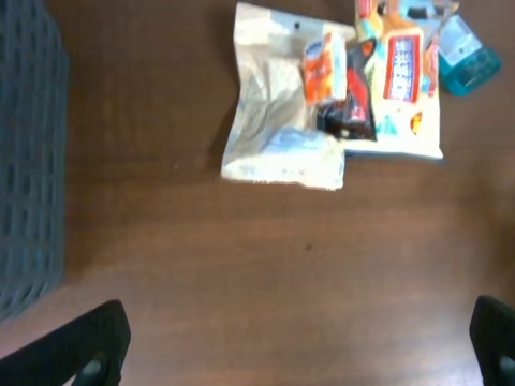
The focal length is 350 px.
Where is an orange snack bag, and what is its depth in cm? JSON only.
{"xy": [326, 49], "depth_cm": 40.0}
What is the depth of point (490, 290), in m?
0.44
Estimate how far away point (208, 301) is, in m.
0.40
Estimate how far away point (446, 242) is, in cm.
44.4
